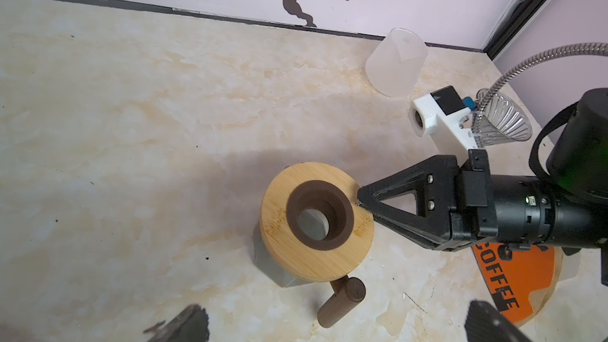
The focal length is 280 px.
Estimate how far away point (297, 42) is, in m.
0.530
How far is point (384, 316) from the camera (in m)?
0.325
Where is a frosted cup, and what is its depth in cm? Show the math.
Pixel: (393, 66)
Endpoints: (376, 48), (418, 76)
Size in pixels = √((418 - 376)² + (76 - 48)²) = 50 px
Physical size ≈ 8.9 cm
Distance = focal length · physical size / size in pixels = 280 · 8.9 / 50 = 49.8 cm
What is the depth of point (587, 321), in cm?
41.9
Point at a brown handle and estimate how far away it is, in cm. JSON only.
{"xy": [348, 288], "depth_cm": 23.3}
